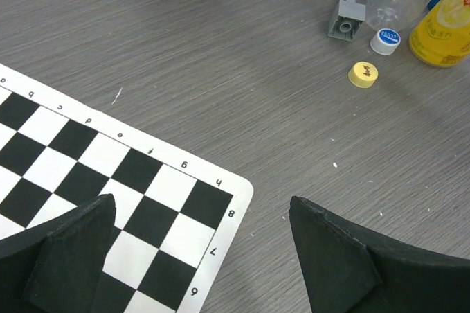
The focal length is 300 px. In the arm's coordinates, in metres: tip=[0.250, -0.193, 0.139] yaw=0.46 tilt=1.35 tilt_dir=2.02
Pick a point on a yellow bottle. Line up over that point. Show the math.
Yellow bottle: at (460, 22)
Spot straight below the gripper: (196, 253)
Offset right in the picture ≈ 0.276 m
Offset up in the picture ≈ 0.226 m
Picture right, in the arm's axes = (cos(yaw), sin(yaw)) = (cos(0.46), sin(0.46)) = (0.896, 0.444)
Picture up, in the arm's axes = (-sin(yaw), cos(yaw)) = (-0.444, 0.896)
Move = offset right · picture right + offset up · picture up = 0.276 · (0.896, 0.444) + 0.226 · (-0.444, 0.896) = (0.147, 0.325) m
Goal = tip + move = (0.250, -0.193) + (0.147, 0.325) = (0.397, 0.132) m
Distance to move = √(0.147² + 0.325²) = 0.357 m
Lined up before moving (within 0.02 m)? 0.357 ≥ 0.02, so no
